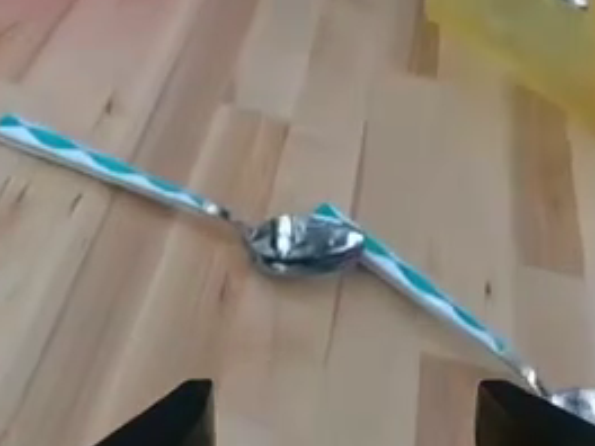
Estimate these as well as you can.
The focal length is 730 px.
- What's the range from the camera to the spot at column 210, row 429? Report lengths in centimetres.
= 9.5
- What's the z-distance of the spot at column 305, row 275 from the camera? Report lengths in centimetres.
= 35.5
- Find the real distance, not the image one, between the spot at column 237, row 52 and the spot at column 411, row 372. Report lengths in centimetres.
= 24.7
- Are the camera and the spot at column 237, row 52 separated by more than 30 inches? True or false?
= false
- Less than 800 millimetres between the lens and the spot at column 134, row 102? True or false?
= true
